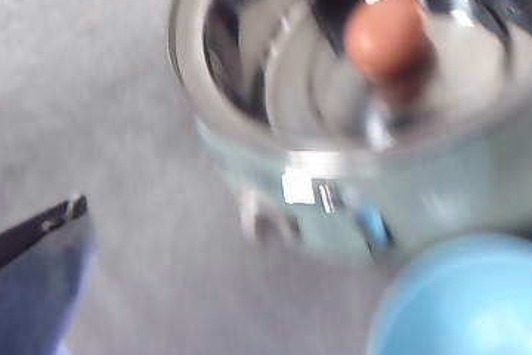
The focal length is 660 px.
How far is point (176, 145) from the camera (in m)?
0.506
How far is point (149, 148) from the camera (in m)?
0.514
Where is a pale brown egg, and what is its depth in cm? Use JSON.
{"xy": [386, 42], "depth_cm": 38.5}
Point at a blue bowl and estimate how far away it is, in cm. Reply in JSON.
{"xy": [479, 354], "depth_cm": 34.9}
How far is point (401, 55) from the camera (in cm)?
38.9
